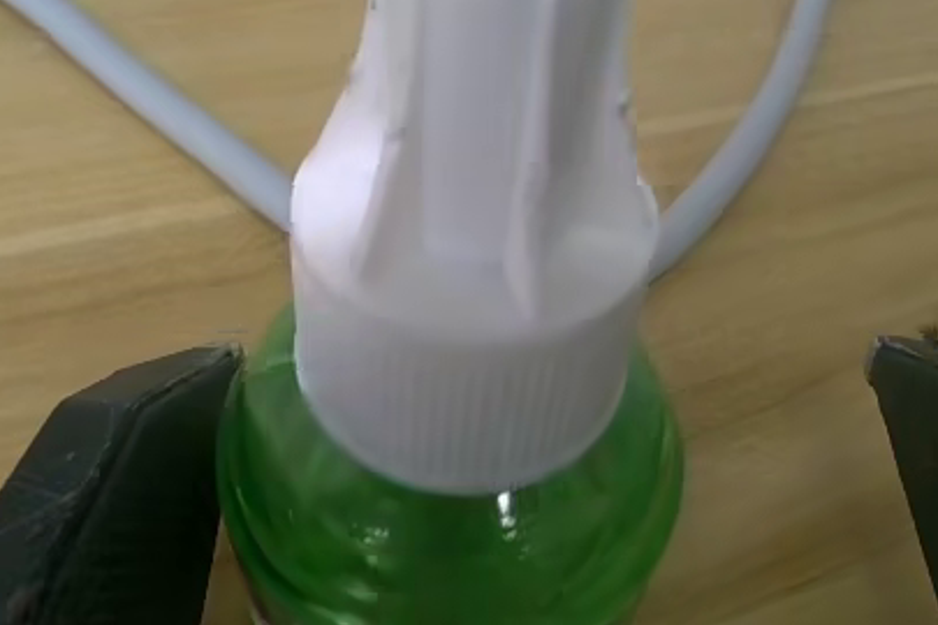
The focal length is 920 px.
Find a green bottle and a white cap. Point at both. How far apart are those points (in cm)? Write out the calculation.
Green bottle: pixel (455, 459), depth ≈ 7.2 cm
White cap: pixel (475, 216), depth ≈ 5.8 cm
Gap in the image plane ≈ 1.8 cm
Depth gap = 7.2 − 5.8 = 1.4 cm
Distance = √(gap in the image plane² + depth gap²) = √(1.8² + 1.4²) = 2.3 cm
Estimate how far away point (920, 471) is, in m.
0.090
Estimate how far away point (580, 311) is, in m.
0.061
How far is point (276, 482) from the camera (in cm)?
7.7
